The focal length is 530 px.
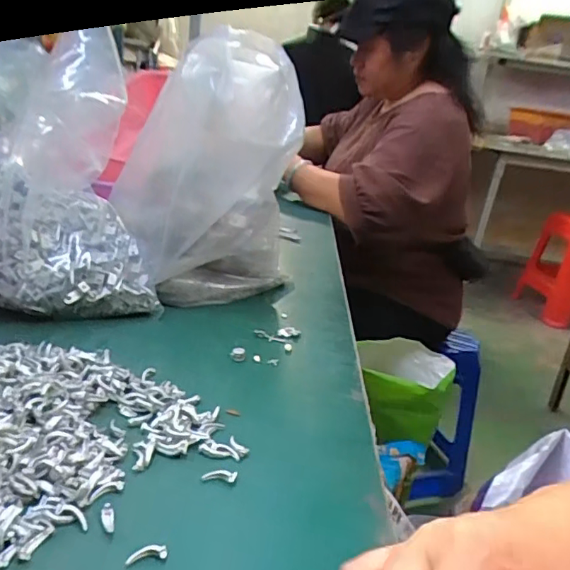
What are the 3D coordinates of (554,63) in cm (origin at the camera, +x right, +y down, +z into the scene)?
(86.2, -71.0, 169.7)

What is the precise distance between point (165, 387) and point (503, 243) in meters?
2.402

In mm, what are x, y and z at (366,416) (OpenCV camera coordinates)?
(62, 100, 405)

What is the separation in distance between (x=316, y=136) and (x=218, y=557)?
1175mm

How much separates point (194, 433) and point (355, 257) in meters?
0.716

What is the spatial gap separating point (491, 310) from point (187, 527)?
7.076ft

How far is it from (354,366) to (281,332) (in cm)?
8.2

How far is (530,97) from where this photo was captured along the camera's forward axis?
5.888ft

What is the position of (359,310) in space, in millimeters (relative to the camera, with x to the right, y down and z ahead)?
(156, 53, 1111)

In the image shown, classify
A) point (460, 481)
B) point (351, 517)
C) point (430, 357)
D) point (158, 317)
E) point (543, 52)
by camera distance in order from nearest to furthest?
point (351, 517)
point (158, 317)
point (430, 357)
point (460, 481)
point (543, 52)

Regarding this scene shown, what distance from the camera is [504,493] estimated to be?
634mm

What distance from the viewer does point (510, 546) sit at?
212 millimetres

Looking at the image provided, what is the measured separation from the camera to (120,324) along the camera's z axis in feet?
1.608

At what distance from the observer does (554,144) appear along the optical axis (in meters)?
1.870

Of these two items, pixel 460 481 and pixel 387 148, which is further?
pixel 460 481

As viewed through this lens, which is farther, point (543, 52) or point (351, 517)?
point (543, 52)

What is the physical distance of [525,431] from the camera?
1595 millimetres

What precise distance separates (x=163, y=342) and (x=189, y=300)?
0.282 ft

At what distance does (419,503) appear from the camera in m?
1.317

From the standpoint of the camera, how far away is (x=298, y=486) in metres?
0.327

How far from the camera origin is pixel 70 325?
481 millimetres

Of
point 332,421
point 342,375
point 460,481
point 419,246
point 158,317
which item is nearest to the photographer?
point 332,421
